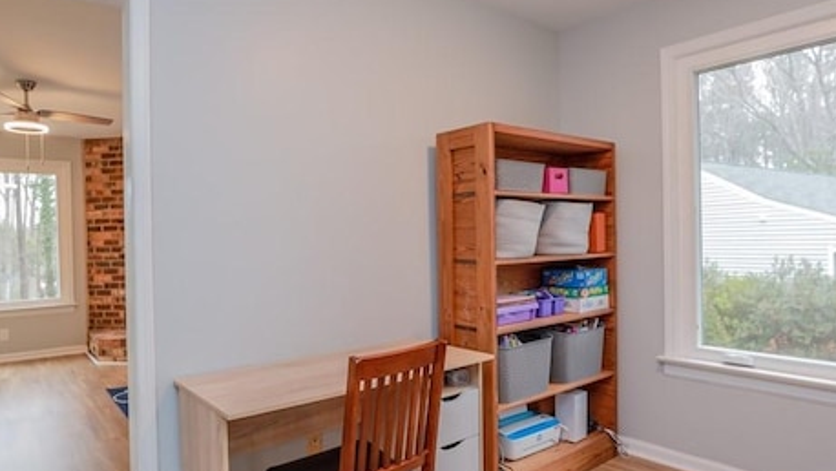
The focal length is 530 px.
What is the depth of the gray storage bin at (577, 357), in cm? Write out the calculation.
Opposite edges: (577, 327), (577, 381)
Actual size ~ 29.3 cm
Size in the image = 381 - 327 = 54 px
Distance from the camera = focal length * actual size / size in the image = 530 * 29.3 / 54 = 287.6 cm
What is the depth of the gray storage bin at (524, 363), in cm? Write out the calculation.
Opposite edges: (524, 333), (524, 399)
Actual size ~ 32.6 cm
Size in the image = 399 - 333 = 66 px
Distance from the camera = focal length * actual size / size in the image = 530 * 32.6 / 66 = 261.8 cm
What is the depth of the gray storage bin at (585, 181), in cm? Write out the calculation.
Opposite edges: (568, 181), (606, 181)
Actual size ~ 21.2 cm
Size in the image = 606 - 568 = 38 px
Distance from the camera = focal length * actual size / size in the image = 530 * 21.2 / 38 = 295.7 cm
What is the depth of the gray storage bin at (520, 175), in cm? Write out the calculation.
Opposite edges: (495, 173), (544, 178)
Actual size ~ 23.6 cm
Size in the image = sqrt((544 - 495)**2 + (178 - 173)**2) = 49 px
Distance from the camera = focal length * actual size / size in the image = 530 * 23.6 / 49 = 255.3 cm
